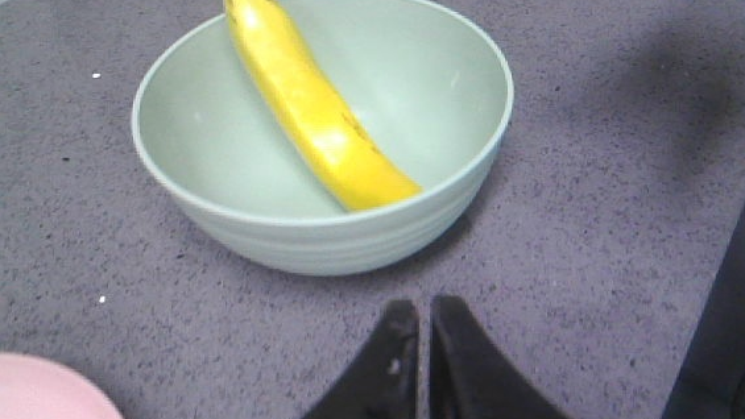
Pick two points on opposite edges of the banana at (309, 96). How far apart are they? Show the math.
Real size ≈ 3.6 cm
Edges: (278, 120), (329, 82)
Apparent size = √((329 − 278)² + (120 − 82)²) = 64 px
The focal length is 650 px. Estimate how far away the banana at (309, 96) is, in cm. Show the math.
Distance = focal length × real size / apparent size = 650 × 3.6 / 64 = 36.6 cm
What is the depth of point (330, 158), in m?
0.36
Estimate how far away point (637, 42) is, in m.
0.53
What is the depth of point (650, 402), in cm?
31.7
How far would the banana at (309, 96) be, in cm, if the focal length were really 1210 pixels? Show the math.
Distance = focal length × real size / apparent size = 1210 × 3.6 / 64 = 68.1 cm
